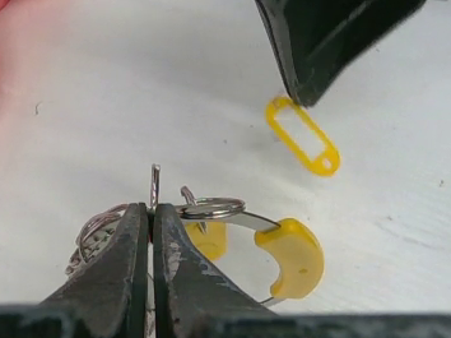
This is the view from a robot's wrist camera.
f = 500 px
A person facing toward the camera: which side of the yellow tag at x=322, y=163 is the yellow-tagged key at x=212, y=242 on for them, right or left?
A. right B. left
A
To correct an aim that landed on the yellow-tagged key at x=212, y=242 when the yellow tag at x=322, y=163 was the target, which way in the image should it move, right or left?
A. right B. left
A
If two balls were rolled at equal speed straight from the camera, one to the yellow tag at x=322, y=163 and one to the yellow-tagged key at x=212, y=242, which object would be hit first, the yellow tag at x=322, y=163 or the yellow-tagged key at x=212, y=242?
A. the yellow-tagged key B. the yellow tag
A
